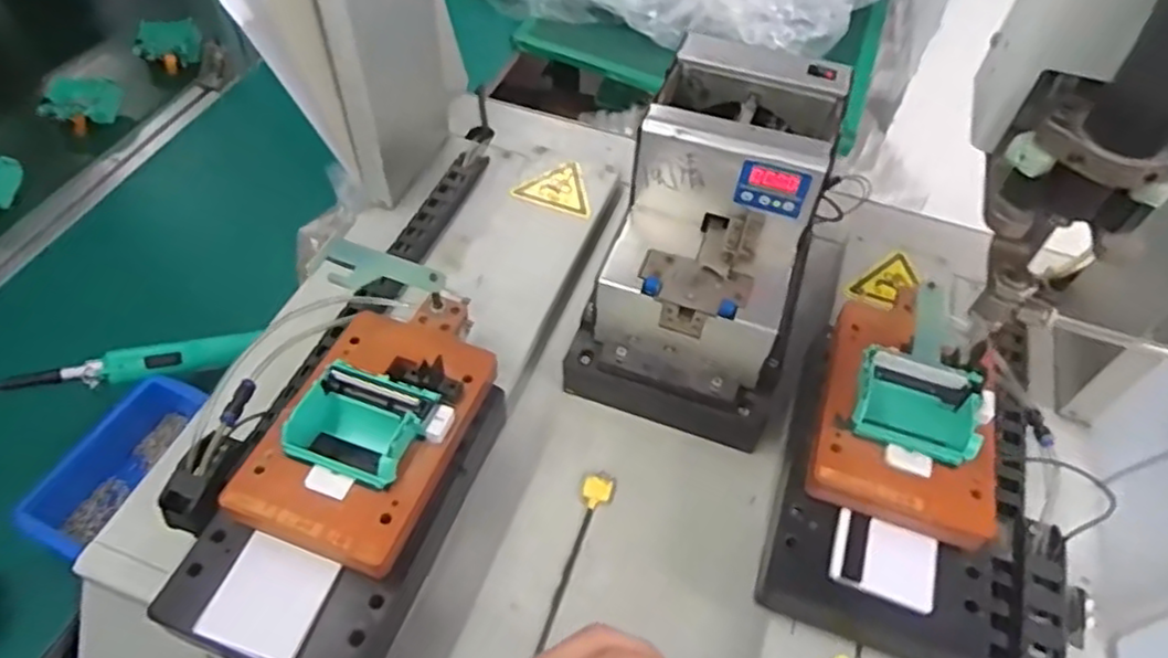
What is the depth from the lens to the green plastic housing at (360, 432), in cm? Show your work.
Edge pixels: (306, 393), (423, 437)
Actual span parallel to the image plane ~ 7.3 cm
Span in pixels = sqrt((423 - 306)**2 + (437 - 393)**2) = 125 px
Focal length ~ 730 px
Distance = focal length * actual span / span in pixels = 730 * 7.3 / 125 = 42.6 cm
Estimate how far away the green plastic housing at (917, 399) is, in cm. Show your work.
Edge pixels: (857, 389), (982, 422)
Actual span parallel to the image plane ~ 7.9 cm
Span in pixels = sqrt((982 - 857)**2 + (422 - 389)**2) = 129 px
Distance = focal length * actual span / span in pixels = 730 * 7.9 / 129 = 44.7 cm
